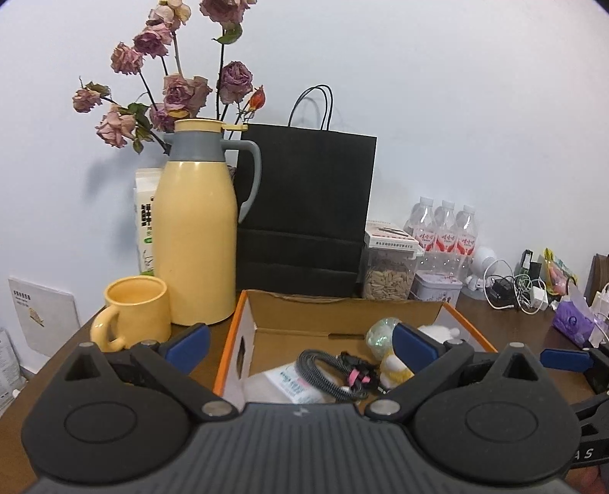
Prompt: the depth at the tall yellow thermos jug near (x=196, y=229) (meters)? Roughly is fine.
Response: 0.38 meters

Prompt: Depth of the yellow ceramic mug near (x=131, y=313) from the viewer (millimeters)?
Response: 312 millimeters

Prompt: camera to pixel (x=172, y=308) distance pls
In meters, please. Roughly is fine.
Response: 0.40 meters

